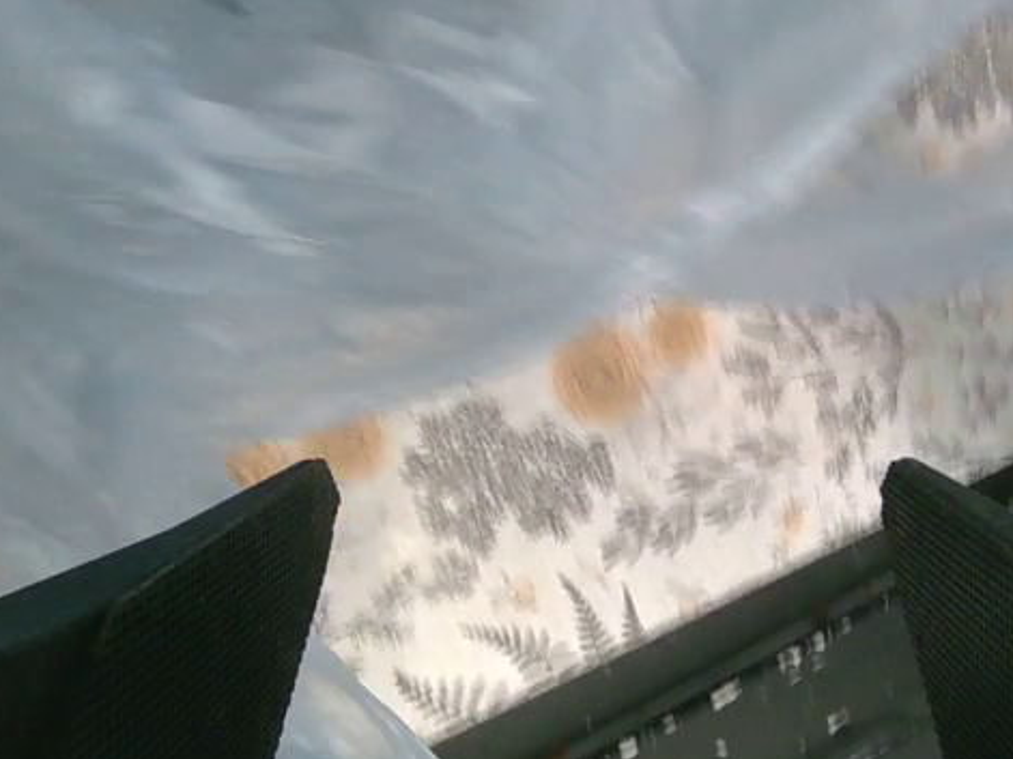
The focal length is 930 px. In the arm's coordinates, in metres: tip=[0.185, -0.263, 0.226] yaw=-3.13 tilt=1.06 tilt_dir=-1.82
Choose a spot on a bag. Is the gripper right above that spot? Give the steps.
Bag: pixel (130, 228)
Where the gripper would land: (370, 469)
Gap right in the image ≈ -0.084 m
Gap up in the image ≈ 0.077 m
Image right, in the arm's axes = (cos(yaw), sin(yaw)) = (cos(-3.13), sin(-3.13)) = (-1.000, -0.012)
Image up, in the arm's axes = (-sin(yaw), cos(yaw)) = (0.012, -1.000)
Move = gap right * image right + gap up * image up = -0.084 * (-1.000, -0.012) + 0.077 * (0.012, -1.000) = (0.085, -0.076) m
Goal = tip + move = (0.185, -0.263) + (0.085, -0.076) = (0.270, -0.339) m
Distance to move = sqrt(0.085^2 + (-0.076)^2) = 0.114 m
Lined up (within 0.02 m)? 0.114 >= 0.02, so no
